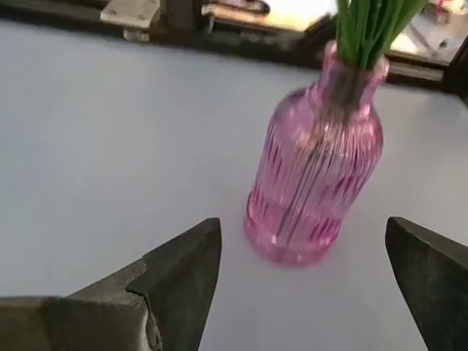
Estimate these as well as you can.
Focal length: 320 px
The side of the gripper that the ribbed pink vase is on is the right.
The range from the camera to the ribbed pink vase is 6 inches.
